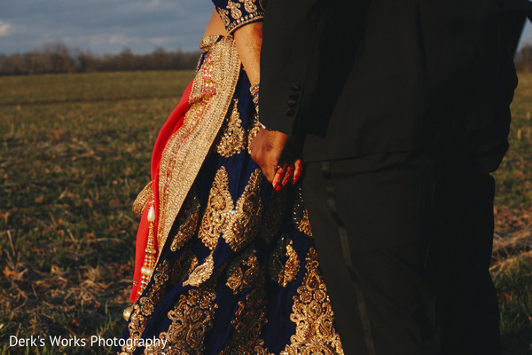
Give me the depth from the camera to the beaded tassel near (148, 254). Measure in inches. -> 70.7 in
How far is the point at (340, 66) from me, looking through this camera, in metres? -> 1.425 m
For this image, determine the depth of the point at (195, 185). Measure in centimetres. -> 171.9 cm
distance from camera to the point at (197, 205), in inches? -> 67.9 in
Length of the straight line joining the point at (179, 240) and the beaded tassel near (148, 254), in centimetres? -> 13.4 cm
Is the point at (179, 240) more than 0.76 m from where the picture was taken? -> yep
